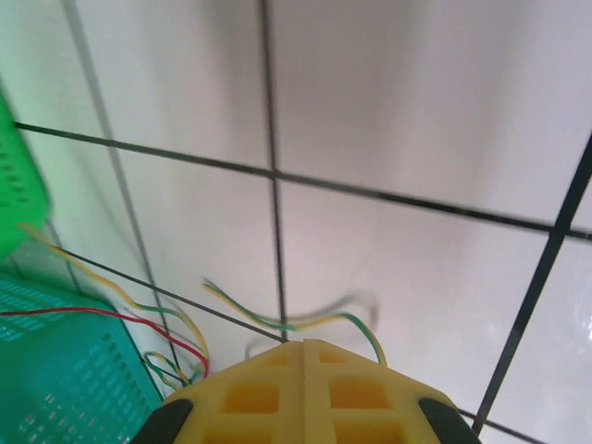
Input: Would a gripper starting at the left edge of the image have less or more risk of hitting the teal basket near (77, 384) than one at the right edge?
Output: more
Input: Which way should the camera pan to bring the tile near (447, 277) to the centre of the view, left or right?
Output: right
